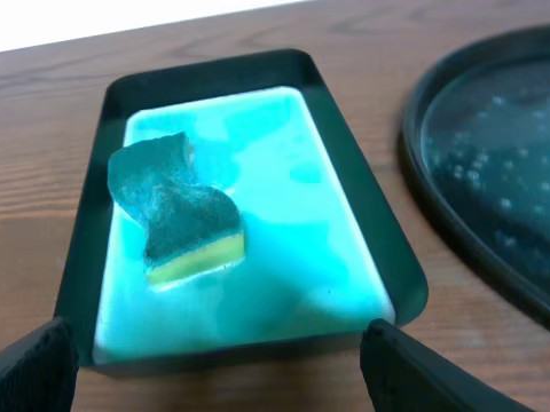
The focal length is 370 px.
The TCP must translate sideways to align with the sponge at pixel (185, 212), by 0.8 in to the left.
Counting only the direction the gripper points, the sponge at pixel (185, 212) is ahead of the jaw tips by 5.4 in.
